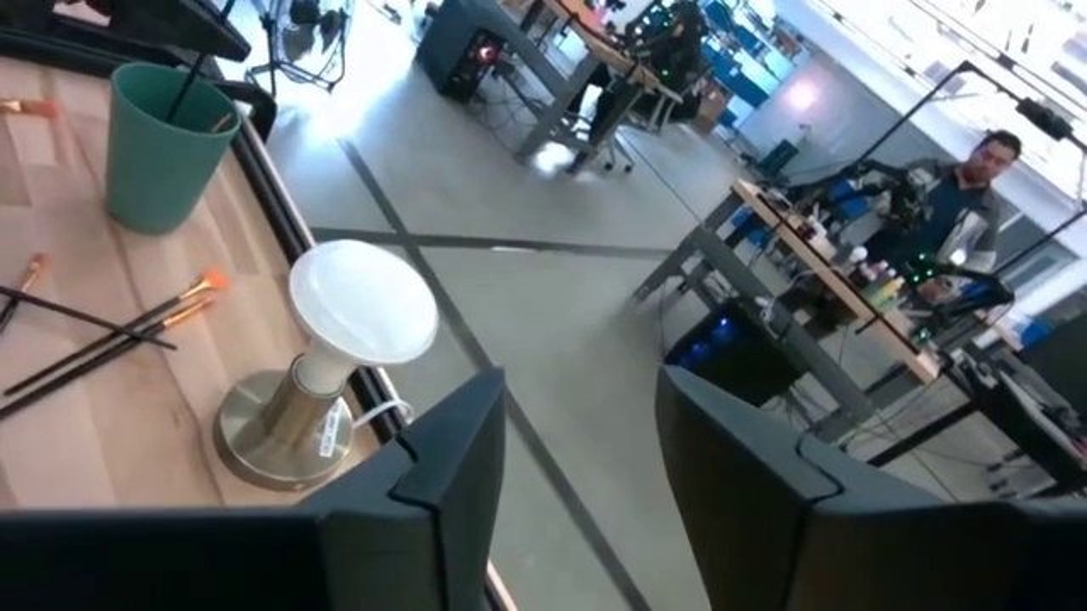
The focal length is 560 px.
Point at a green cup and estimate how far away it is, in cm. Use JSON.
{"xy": [163, 158], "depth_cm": 42.0}
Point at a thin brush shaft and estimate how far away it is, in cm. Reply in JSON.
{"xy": [172, 302], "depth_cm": 44.3}
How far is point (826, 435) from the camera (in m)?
2.567
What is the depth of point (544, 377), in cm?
214.1
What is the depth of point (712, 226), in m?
2.821
